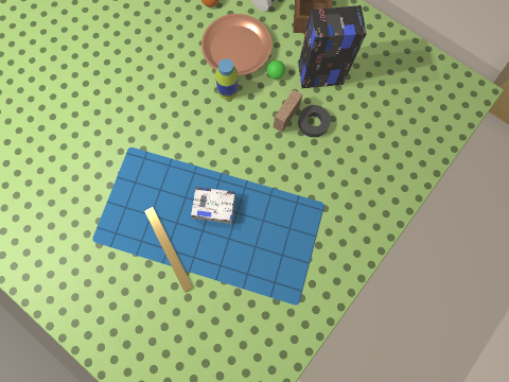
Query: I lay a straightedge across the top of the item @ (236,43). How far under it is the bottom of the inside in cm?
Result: 1.6
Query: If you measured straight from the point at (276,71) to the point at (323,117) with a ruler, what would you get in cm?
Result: 14.1
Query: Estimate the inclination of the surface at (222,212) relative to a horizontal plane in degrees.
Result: 0
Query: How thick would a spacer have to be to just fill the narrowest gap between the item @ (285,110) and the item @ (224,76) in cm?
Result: 10.7
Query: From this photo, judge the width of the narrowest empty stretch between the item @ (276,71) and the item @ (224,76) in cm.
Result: 6.9
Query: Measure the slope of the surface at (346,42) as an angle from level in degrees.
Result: 90
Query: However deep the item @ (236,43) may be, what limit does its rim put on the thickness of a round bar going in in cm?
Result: 14.7
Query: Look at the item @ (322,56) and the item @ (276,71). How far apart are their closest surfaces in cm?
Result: 3.3
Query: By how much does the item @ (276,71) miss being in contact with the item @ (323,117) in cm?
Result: 8.8
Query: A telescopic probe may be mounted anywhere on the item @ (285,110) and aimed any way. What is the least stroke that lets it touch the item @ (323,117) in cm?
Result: 1.1
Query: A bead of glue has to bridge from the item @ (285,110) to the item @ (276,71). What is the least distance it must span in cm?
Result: 5.3
